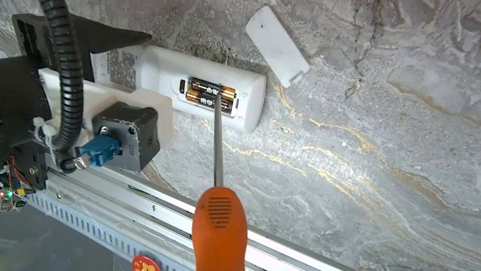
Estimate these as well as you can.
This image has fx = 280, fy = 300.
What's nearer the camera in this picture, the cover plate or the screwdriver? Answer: The screwdriver
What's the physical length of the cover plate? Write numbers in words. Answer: Six centimetres
